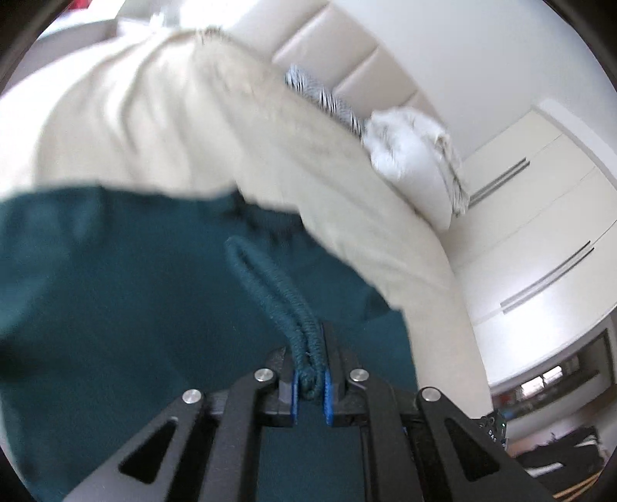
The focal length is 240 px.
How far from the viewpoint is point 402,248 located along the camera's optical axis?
0.680 metres

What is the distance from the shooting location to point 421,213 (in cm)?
118.8

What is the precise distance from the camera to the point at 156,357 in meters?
0.137

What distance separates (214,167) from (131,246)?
18.2 cm

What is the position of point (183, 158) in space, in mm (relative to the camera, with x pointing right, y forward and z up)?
(-161, 254, 142)

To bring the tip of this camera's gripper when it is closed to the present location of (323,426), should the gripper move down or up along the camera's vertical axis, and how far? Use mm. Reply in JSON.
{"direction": "down", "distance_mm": 108}

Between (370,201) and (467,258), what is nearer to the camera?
(370,201)

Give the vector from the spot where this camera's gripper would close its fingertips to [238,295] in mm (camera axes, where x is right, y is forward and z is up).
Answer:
(-65, 86, 10)

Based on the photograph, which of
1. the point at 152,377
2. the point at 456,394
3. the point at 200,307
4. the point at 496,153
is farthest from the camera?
the point at 496,153

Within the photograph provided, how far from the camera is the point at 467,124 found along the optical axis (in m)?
1.579

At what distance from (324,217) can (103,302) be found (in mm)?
376

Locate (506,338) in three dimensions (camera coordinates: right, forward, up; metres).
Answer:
(1.511, 1.283, -0.528)

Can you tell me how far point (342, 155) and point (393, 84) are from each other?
1117 mm

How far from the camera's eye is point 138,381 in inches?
4.65

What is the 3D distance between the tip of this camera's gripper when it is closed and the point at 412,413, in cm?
8.0

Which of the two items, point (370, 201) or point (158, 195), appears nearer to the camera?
point (158, 195)

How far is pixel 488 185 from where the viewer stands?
170.0cm

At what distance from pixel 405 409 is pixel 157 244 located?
0.209m

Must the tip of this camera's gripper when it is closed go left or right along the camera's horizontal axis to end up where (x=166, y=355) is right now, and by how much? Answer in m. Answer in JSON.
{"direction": "left", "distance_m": 0.102}

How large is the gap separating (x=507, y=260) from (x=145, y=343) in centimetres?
217.6

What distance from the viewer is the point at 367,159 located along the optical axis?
41.21 inches

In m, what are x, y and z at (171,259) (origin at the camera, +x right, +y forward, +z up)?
(-0.118, 0.182, 0.008)

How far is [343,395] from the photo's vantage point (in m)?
0.069

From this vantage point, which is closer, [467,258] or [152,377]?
[152,377]

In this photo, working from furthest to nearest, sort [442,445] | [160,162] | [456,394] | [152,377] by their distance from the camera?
[456,394]
[160,162]
[152,377]
[442,445]

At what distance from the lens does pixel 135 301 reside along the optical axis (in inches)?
5.64

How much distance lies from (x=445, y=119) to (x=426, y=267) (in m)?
1.746
